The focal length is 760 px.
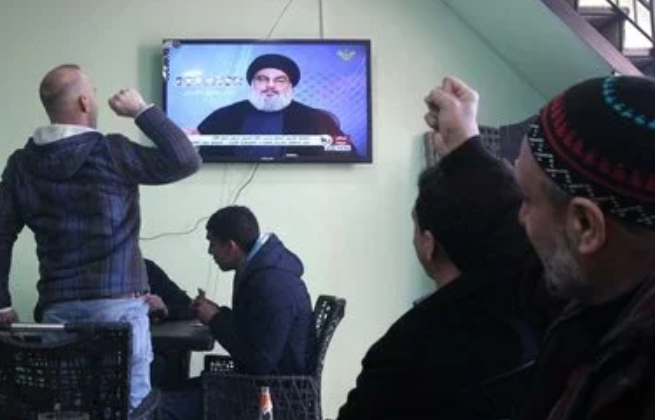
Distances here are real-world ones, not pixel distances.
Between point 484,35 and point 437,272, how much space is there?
349 centimetres

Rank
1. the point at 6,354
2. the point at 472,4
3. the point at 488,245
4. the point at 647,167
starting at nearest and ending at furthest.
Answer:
1. the point at 647,167
2. the point at 488,245
3. the point at 6,354
4. the point at 472,4

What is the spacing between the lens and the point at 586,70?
14.3ft

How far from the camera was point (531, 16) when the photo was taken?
420 centimetres

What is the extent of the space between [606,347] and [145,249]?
390 centimetres

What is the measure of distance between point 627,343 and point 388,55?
3994 mm

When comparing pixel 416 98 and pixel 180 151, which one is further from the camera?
pixel 416 98

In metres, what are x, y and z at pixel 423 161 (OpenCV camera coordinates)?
(0.58, -0.30, 4.71)

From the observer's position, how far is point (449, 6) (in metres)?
4.76

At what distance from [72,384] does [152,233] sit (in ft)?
9.30

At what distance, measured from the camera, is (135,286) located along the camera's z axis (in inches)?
94.6

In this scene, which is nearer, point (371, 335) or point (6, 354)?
point (6, 354)

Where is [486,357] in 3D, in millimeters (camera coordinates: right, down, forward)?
(283, 264, 1422)

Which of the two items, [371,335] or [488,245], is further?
[371,335]

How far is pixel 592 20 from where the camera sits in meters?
4.18

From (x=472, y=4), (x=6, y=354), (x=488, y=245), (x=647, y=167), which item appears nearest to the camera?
(x=647, y=167)

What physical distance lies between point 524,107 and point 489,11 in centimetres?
71

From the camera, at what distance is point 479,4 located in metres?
4.48

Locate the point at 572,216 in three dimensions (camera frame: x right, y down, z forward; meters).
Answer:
(0.33, 0.01, 1.09)

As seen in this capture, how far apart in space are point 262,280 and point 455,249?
1.42m

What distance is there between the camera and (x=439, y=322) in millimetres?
1448

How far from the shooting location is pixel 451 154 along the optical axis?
62.0 inches

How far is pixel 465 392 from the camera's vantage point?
4.61 ft
